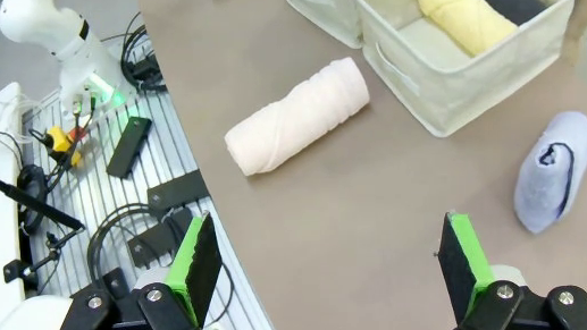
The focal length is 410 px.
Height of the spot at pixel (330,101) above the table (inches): 2.4
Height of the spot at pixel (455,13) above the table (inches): 2.5
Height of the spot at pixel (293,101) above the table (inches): 2.9
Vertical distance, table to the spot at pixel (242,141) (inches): 2.9
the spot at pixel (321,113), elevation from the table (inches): 2.2
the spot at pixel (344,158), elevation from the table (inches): 0.0
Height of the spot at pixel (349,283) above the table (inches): 0.0
